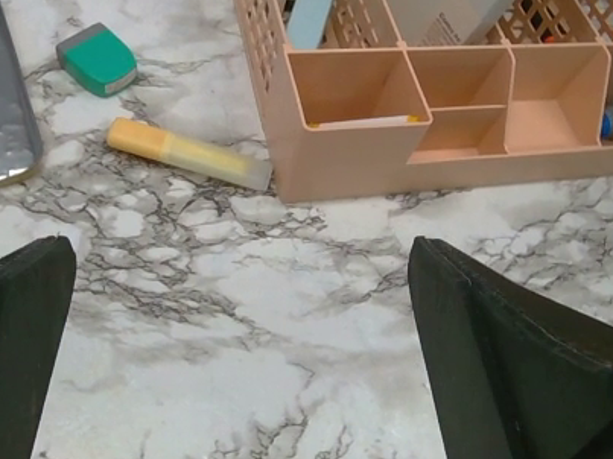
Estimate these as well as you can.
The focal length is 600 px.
Q1. Which is positioned farther from the gripper's fingertips, the green eraser located at (101, 63) or the yellow marker located at (145, 140)?
A1. the green eraser

Q2. When the yellow marker located at (145, 140) is moved to the peach plastic organiser located at (507, 110), does it go right or left in the photo?
A2. right

